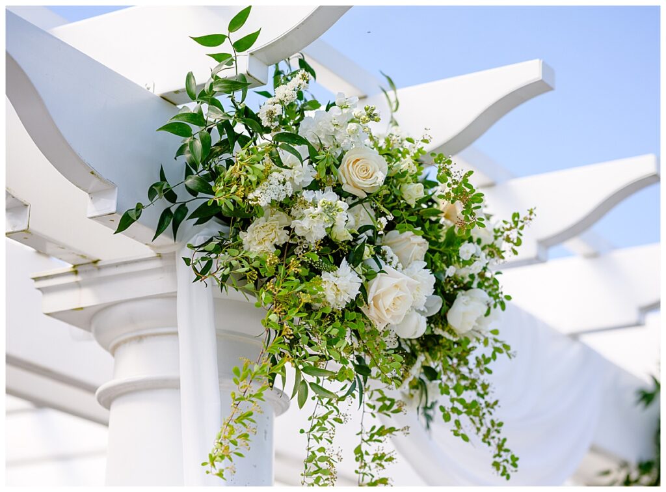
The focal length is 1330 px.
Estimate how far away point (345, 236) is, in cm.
162.7
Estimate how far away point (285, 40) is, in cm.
169.8
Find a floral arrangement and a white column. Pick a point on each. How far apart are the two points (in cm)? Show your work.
Floral arrangement: at (339, 261), depth ≈ 166.2 cm
White column: at (157, 365), depth ≈ 182.8 cm
Difference across the image ≈ 29.0 cm
Depth difference = 182.8 - 166.2 = 16.6 cm
Distance = sqrt(difference across the image^2 + depth difference^2) = sqrt(29.0^2 + 16.6^2) = 33.4 cm
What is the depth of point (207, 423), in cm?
162.1
